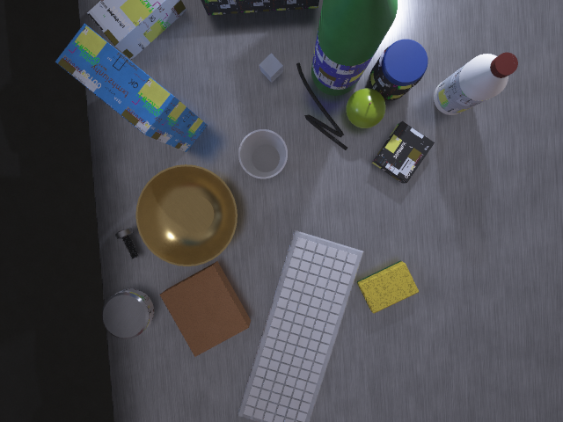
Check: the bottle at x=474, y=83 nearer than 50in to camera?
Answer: yes
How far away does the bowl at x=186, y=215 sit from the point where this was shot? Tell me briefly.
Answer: 27.0in or so.
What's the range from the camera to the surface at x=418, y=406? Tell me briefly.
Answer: The camera is 27.4in from the surface at x=418, y=406.
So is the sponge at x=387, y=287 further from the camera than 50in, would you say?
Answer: no
